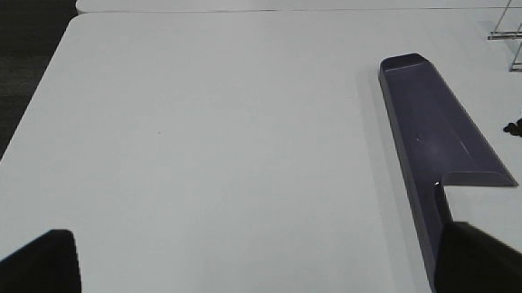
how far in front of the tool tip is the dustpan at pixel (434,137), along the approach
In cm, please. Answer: Still 35.1 cm.
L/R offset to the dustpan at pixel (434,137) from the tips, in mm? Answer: 198 mm to the right, roughly.
